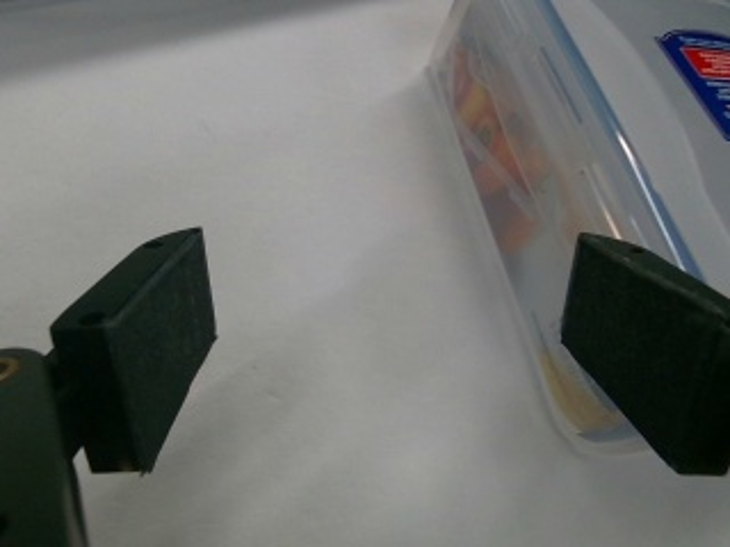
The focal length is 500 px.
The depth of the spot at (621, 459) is 16.2 cm.
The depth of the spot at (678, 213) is 13.1 cm.
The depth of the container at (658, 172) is 13.5 cm.
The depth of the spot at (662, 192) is 13.3 cm.
